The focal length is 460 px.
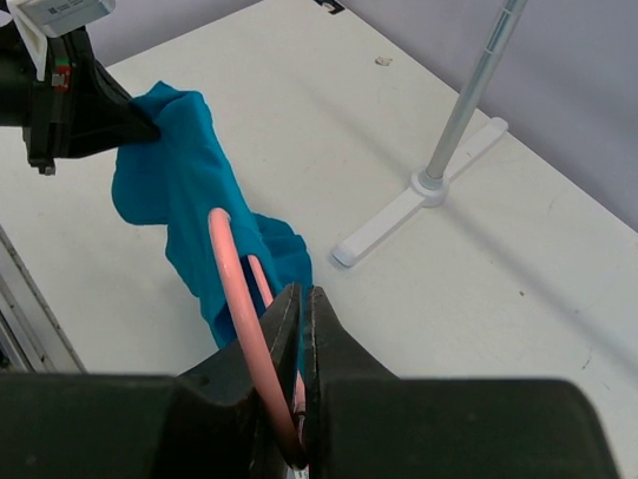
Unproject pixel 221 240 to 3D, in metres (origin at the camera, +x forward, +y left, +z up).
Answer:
(0.080, 0.017, 0.000)

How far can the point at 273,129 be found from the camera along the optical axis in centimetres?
73.3

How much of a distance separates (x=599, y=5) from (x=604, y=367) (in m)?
0.451

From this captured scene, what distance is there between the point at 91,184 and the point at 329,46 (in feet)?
1.563

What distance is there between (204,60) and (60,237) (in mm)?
391

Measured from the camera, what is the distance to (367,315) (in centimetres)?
58.3

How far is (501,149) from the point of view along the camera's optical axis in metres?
0.739

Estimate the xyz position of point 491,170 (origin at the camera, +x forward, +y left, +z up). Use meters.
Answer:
(0.716, -0.268, 0.107)

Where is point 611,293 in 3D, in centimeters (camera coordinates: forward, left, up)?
(61.8, -39.8, -7.3)

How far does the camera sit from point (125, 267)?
59.7 centimetres

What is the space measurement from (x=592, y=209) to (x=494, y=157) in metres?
0.164

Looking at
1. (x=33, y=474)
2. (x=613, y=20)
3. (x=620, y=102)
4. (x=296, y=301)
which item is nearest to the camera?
(x=33, y=474)

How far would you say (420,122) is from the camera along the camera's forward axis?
2.491ft

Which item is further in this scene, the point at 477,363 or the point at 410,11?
the point at 410,11

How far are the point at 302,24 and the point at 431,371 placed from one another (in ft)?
2.197

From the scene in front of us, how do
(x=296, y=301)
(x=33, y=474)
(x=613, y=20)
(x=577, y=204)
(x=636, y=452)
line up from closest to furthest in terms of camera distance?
(x=33, y=474)
(x=296, y=301)
(x=636, y=452)
(x=613, y=20)
(x=577, y=204)

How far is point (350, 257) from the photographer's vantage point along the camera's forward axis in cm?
60.2

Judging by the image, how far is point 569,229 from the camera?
0.667 meters

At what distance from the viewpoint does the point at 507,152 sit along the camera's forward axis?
737 mm

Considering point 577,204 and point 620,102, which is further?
point 577,204

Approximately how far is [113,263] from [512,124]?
0.649 metres

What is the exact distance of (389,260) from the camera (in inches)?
24.62

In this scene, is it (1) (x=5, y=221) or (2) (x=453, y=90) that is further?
(2) (x=453, y=90)
